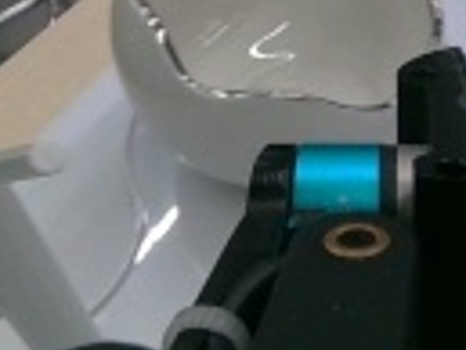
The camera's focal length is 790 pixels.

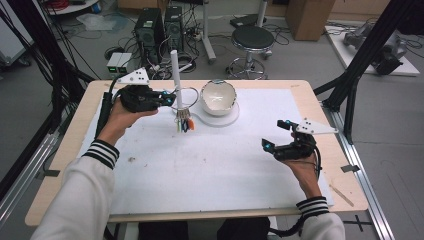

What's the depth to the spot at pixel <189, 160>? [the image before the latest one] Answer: ~12.5 in
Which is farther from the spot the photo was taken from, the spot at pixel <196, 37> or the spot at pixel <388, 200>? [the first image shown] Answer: the spot at pixel <196, 37>
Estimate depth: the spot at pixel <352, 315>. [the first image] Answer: ~2.5 in
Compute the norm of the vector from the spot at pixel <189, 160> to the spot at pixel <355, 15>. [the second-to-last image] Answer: ~4.2 in
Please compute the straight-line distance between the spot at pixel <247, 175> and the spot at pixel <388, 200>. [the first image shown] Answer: ~8.8 in
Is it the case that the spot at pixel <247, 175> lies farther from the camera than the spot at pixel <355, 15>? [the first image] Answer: no
